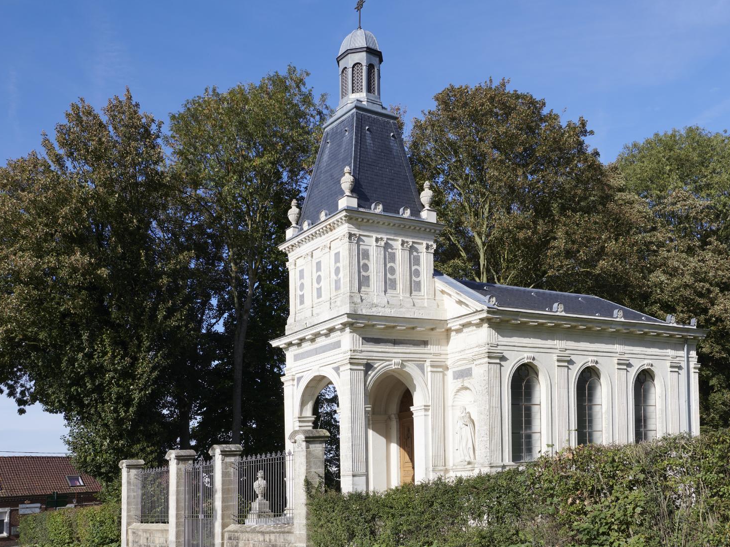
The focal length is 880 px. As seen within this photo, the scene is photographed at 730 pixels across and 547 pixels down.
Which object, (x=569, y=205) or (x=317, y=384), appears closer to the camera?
(x=317, y=384)

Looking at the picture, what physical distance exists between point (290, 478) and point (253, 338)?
21749 millimetres

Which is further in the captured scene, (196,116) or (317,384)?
(196,116)

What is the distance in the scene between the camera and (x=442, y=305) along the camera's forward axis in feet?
91.1

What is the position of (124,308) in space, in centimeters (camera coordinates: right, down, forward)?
(-902, 130, 3314)

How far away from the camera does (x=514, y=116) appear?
3713cm

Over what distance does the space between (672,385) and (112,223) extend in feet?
70.1

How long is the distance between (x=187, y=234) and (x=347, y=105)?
523 inches

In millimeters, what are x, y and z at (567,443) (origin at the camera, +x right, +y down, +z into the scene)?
(6125, 5130, 26549)

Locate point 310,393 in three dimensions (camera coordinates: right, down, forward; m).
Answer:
(-1.77, 3.90, 28.50)

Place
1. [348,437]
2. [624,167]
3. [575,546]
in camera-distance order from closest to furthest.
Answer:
[575,546], [348,437], [624,167]

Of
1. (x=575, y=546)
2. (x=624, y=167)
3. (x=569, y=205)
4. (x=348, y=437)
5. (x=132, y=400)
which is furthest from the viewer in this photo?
(x=624, y=167)

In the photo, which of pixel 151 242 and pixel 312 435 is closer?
pixel 312 435

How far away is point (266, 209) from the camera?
139 ft

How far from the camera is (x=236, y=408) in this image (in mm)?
39463

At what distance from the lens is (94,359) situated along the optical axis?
105 ft

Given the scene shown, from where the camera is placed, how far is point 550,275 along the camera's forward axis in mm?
37372

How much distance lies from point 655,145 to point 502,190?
15.2 metres

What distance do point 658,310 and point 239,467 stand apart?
2305 cm

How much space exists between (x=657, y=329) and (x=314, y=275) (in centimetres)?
1163

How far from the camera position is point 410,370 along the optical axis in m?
26.7

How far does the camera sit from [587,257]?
36.8m

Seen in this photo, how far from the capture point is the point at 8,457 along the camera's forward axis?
56.0m
